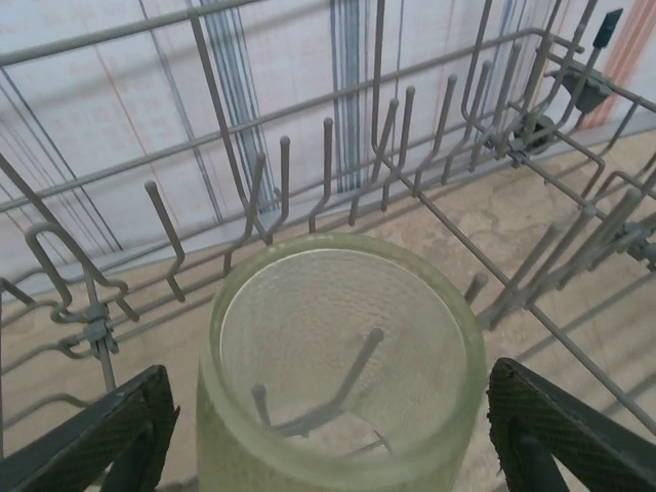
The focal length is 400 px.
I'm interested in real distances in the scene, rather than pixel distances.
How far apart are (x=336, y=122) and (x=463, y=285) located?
0.516 ft

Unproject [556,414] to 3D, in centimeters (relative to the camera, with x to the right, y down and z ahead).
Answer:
(4.0, 2.9, 6.7)

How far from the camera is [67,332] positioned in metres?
0.265

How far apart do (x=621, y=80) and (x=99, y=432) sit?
0.491 metres

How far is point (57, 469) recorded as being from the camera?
0.193 ft

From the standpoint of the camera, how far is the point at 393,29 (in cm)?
27.9

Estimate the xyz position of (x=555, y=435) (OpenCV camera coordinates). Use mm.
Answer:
(39, 32, 67)

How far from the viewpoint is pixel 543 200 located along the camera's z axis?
1.051 feet

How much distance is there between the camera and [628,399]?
0.214 m

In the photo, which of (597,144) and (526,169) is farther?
(597,144)

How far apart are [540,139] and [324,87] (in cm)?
18.5

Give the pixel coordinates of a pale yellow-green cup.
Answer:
(343, 349)

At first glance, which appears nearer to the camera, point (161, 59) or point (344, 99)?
point (161, 59)

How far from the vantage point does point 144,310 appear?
10.65 inches

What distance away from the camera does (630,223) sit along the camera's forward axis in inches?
9.58

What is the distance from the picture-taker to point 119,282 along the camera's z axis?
0.924 ft

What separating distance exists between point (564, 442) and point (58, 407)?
0.866ft
